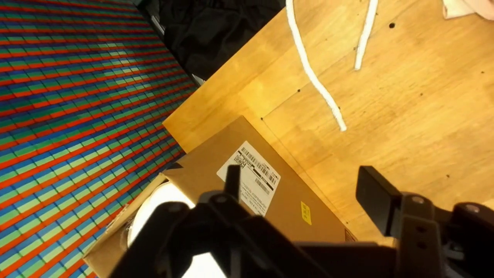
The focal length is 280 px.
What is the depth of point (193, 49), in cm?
147.4
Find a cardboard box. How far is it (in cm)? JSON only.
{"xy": [299, 214], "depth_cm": 52.5}
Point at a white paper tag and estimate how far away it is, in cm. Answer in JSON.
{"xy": [259, 177], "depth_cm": 50.9}
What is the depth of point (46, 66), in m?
0.847
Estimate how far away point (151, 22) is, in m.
1.475
